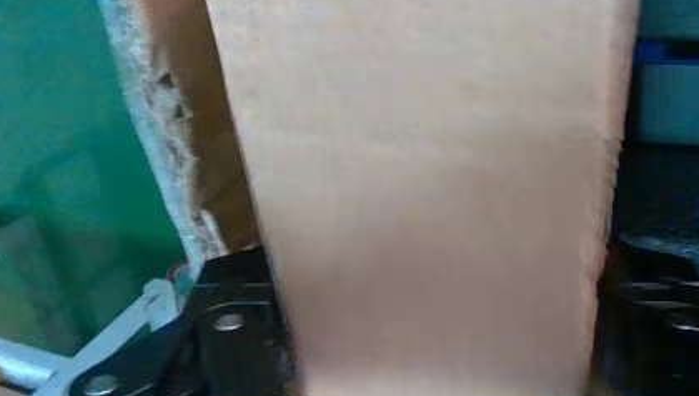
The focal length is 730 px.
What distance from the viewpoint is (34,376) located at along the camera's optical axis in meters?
1.20

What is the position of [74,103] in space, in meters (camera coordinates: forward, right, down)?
(1.568, -0.584, -0.200)

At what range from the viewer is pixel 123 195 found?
5.476 feet

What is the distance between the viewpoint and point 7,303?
7.100 ft

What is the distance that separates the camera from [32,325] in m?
2.18

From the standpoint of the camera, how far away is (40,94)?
159.3 centimetres

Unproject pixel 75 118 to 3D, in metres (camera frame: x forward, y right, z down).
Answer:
(1.592, -0.590, -0.171)

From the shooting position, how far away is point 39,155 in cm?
171.1

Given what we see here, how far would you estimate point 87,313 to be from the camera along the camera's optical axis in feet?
6.60

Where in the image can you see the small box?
(430, 203)

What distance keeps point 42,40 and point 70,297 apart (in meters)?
0.79

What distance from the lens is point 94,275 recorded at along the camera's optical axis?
74.62 inches
